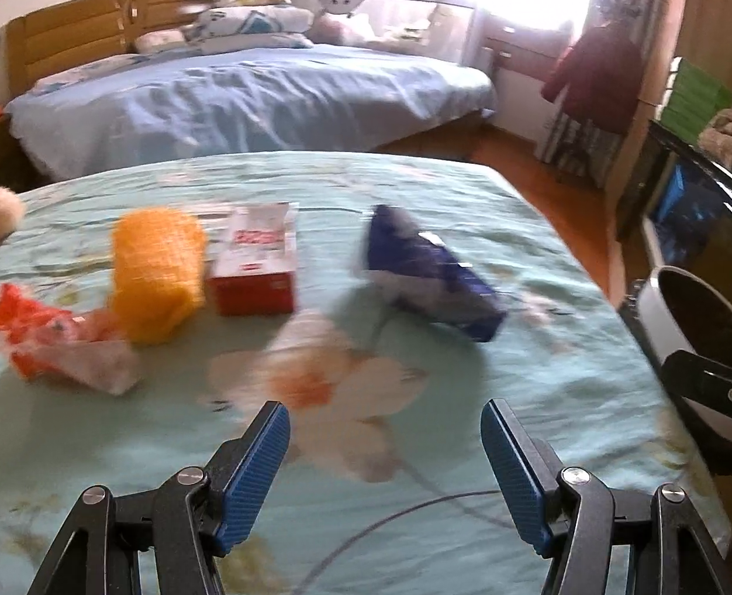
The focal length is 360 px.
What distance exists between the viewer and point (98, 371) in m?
0.145

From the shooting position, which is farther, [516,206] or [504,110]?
[504,110]

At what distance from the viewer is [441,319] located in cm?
20.6

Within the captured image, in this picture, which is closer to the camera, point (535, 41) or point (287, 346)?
point (287, 346)

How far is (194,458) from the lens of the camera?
14.1 cm

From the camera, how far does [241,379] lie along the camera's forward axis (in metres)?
0.177

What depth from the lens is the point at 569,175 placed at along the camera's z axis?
6.714 ft

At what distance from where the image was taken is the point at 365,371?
189 millimetres

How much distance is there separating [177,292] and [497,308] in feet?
0.568

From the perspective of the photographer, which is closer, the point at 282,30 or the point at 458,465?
the point at 458,465

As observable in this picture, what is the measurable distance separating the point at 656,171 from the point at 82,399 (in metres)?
1.484

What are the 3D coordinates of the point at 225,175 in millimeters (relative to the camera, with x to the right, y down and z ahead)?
(-147, -128, 345)

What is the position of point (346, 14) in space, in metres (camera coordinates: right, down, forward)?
(-0.140, -1.748, 1.726)

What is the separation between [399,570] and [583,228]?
1.760m

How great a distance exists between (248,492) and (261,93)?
2.095 ft

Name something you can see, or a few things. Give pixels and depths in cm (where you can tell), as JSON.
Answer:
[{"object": "crumpled blue wrapper", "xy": [429, 274], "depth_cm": 19.6}, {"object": "red box", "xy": [256, 268], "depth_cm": 19.7}, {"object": "red-white wrapper", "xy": [61, 347]}, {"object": "orange mesh roll", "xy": [157, 274]}]

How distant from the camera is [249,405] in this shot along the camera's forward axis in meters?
0.166

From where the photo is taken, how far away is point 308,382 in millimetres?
181
